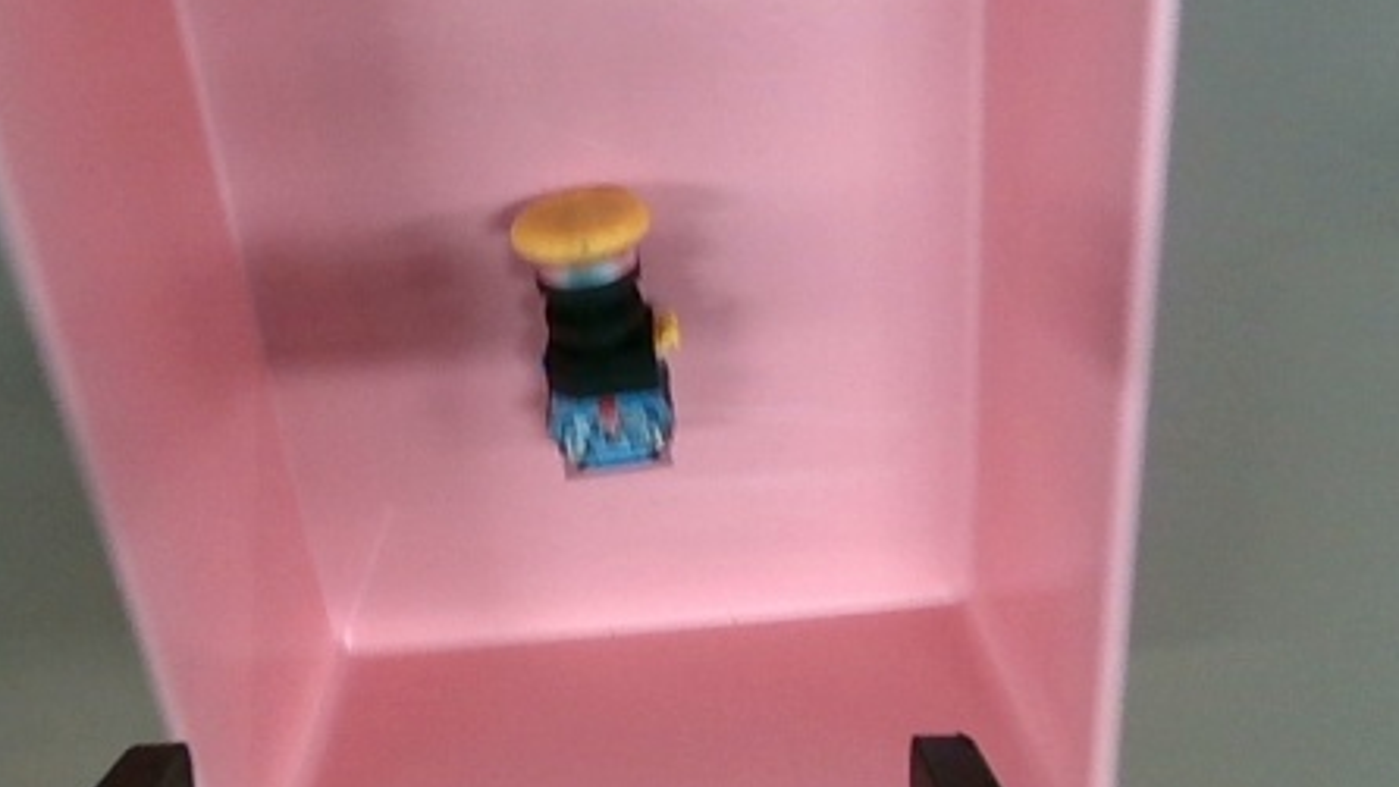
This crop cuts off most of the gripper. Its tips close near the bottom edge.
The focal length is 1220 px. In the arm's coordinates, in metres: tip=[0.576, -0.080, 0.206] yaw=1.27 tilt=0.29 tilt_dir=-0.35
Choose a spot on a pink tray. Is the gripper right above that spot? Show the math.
Pink tray: pixel (1102, 189)
Spot straight below the gripper: (596, 277)
Gap right in the image ≈ 0.113 m
Gap up in the image ≈ 0.039 m
Image right, in the arm's axes = (cos(yaw), sin(yaw)) = (cos(1.27), sin(1.27)) = (0.296, 0.955)
Image up, in the arm's axes = (-sin(yaw), cos(yaw)) = (-0.955, 0.296)
Move = gap right * image right + gap up * image up = 0.113 * (0.296, 0.955) + 0.039 * (-0.955, 0.296) = (-0.004, 0.119) m
New position = tip + move = (0.576, -0.080) + (-0.004, 0.119) = (0.572, 0.039) m
Distance to move = sqrt((-0.004)^2 + 0.119^2) = 0.119 m
Lined up (within 0.02 m)? 0.119 >= 0.02, so no
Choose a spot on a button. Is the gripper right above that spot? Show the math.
Button: pixel (600, 327)
Spot straight below the gripper: (596, 277)
Gap right in the image ≈ 0.001 m
Gap up in the image ≈ -0.016 m
Image right, in the arm's axes = (cos(yaw), sin(yaw)) = (cos(1.27), sin(1.27)) = (0.296, 0.955)
Image up, in the arm's axes = (-sin(yaw), cos(yaw)) = (-0.955, 0.296)
Move = gap right * image right + gap up * image up = 0.001 * (0.296, 0.955) + (-0.016) * (-0.955, 0.296) = (0.016, -0.004) m
New position = tip + move = (0.576, -0.080) + (0.016, -0.004) = (0.592, -0.084) m
Distance to move = sqrt(0.016^2 + (-0.004)^2) = 0.016 m
Lined up (within 0.02 m)? 0.016 < 0.02, so yes
